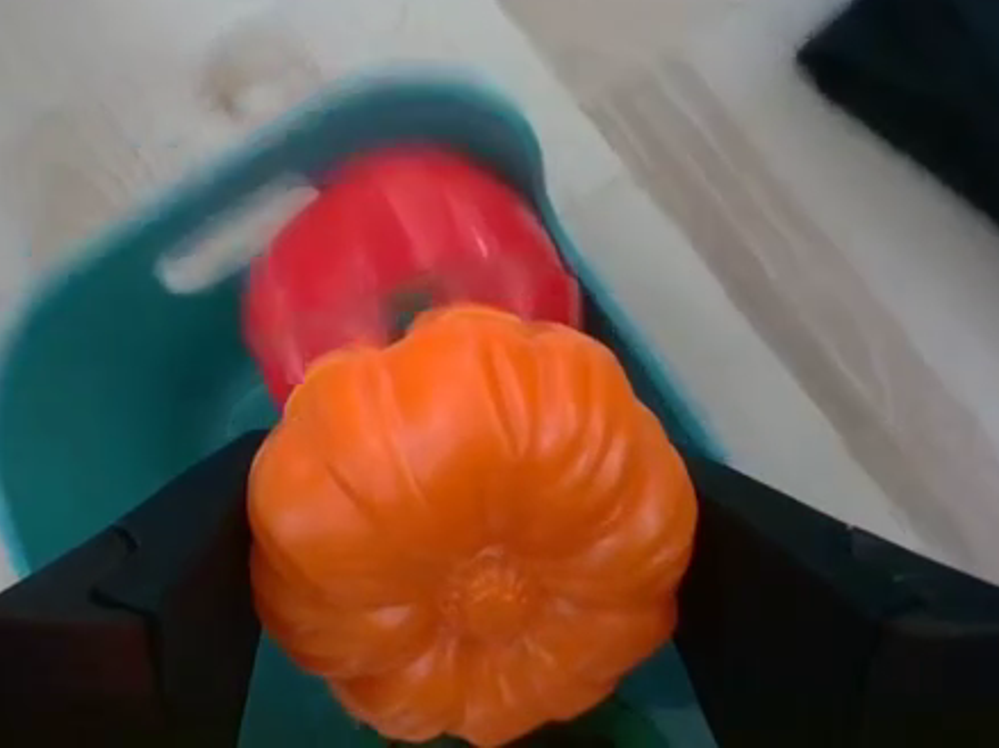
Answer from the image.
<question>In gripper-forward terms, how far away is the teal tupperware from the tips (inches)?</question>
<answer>1.2 inches along the approach axis.</answer>
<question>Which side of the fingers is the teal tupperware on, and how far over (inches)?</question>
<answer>My estimate is 2.4 inches to the left.</answer>
